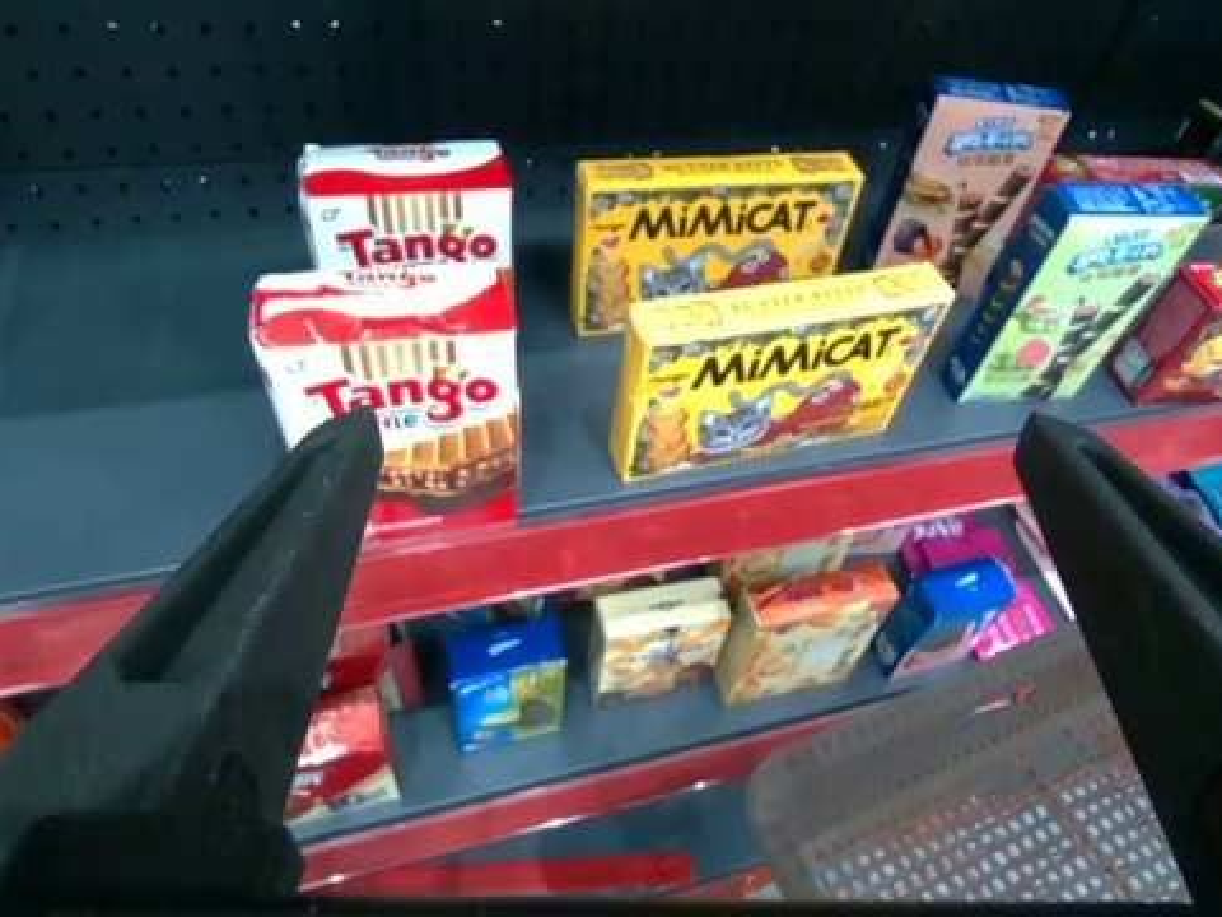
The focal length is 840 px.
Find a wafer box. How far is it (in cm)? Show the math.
Position in the image: (1103, 240)
Opposite edges: (996, 399), (1138, 187)
Apparent span = √((1138 − 996)² + (399 − 187)²) = 255 px
True span ≈ 14.8 cm
Distance = focal length × true span ÷ apparent span = 840 × 14.8 ÷ 255 = 48.8 cm
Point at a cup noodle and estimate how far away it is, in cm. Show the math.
Position in the image: (403, 205)
Opposite edges: (302, 206), (511, 203)
Apparent span = √((511 − 302)² + (206 − 203)²) = 209 px
True span ≈ 9.9 cm
Distance = focal length × true span ÷ apparent span = 840 × 9.9 ÷ 209 = 39.8 cm
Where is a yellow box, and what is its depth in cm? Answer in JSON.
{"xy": [703, 225], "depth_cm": 51.4}
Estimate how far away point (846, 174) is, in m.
0.52
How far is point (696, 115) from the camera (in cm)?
63.2
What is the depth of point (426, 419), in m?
0.37
